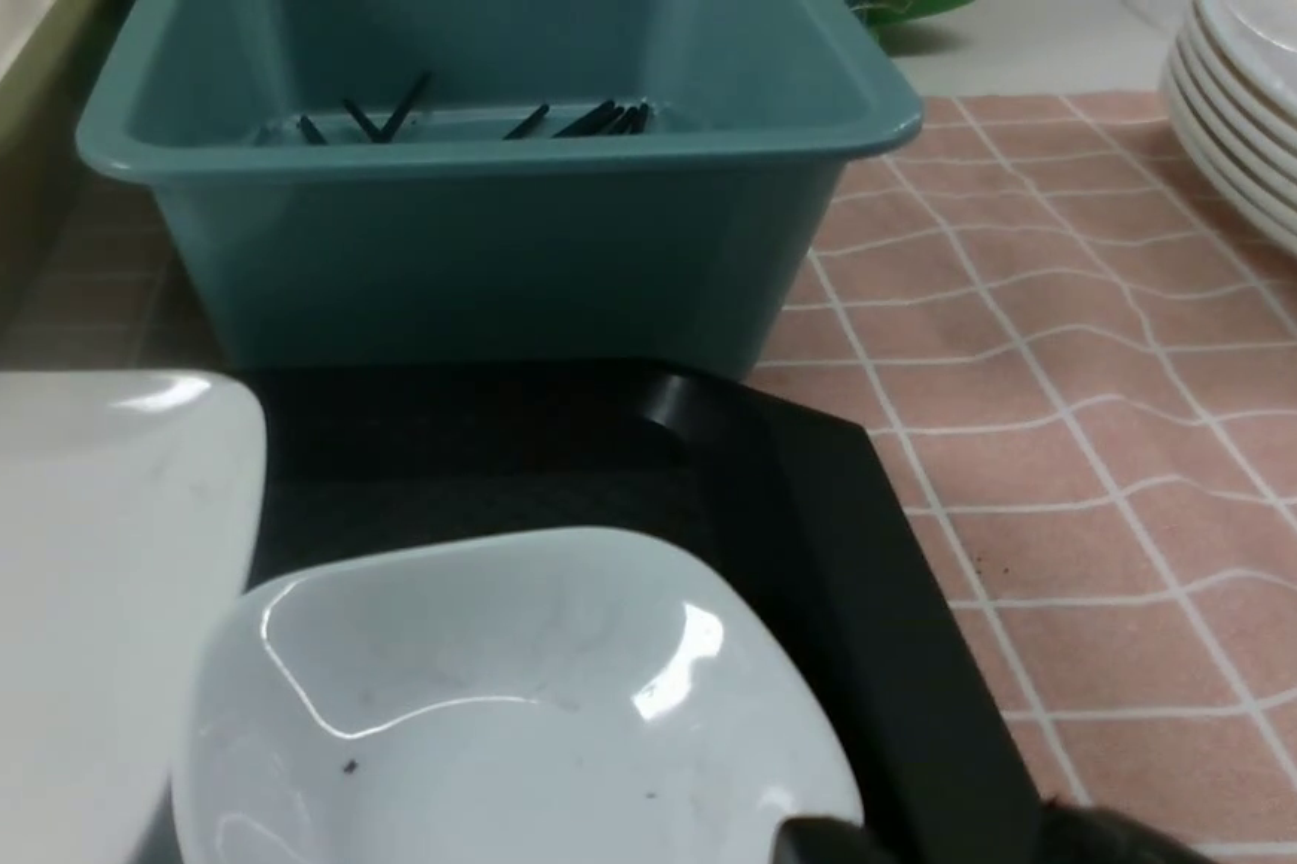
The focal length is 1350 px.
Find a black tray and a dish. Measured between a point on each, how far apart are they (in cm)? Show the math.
Black tray: pixel (450, 452), depth ≈ 40.6 cm
Dish: pixel (510, 750), depth ≈ 30.9 cm
Offset across the image ≈ 7.7 cm
Depth offset = 40.6 - 30.9 = 9.7 cm
Total distance = √(offset across the image² + depth offset²) = √(7.7² + 9.7²) = 12.4 cm
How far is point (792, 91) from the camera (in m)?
0.44
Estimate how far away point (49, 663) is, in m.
0.34
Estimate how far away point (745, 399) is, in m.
0.38
